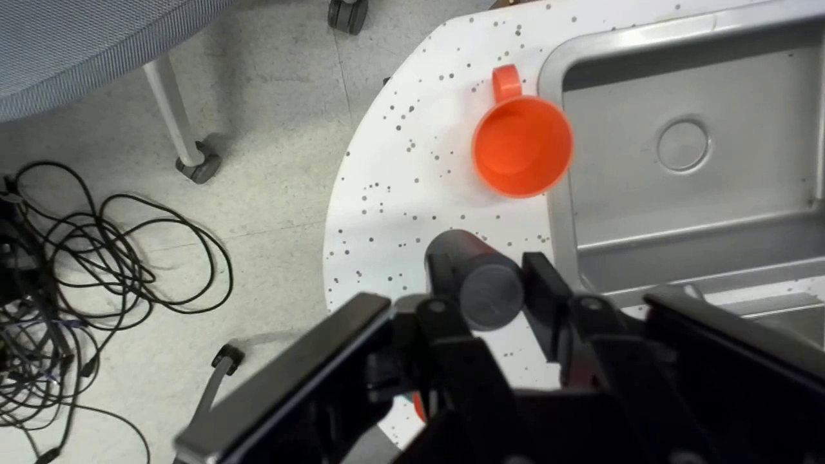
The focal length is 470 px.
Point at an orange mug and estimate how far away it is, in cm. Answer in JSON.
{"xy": [523, 137], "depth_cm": 29.7}
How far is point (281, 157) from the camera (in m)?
0.86
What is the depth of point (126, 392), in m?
1.01
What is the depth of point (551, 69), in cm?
28.7
